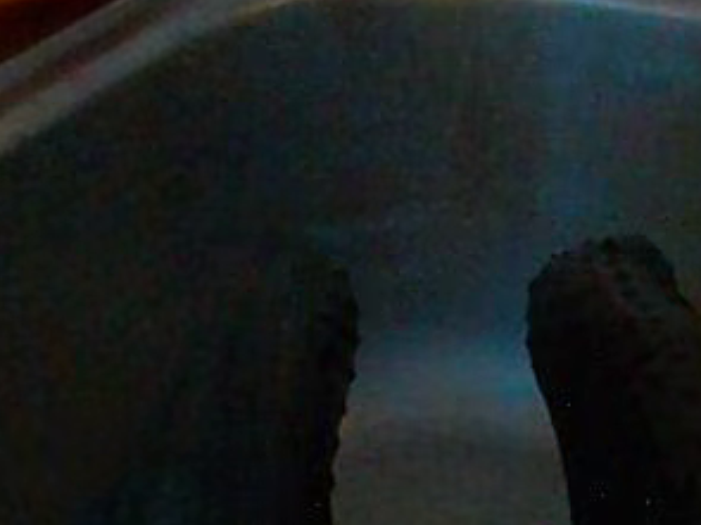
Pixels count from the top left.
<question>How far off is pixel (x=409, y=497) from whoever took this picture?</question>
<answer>337 mm</answer>
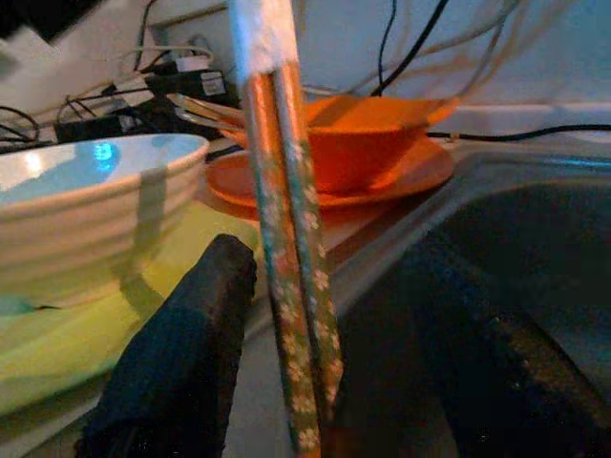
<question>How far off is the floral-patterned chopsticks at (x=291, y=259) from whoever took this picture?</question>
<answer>88 mm</answer>
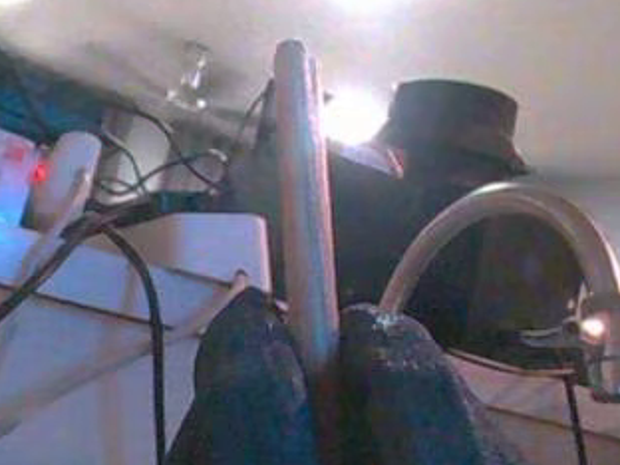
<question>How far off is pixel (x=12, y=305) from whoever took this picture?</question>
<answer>413 mm</answer>
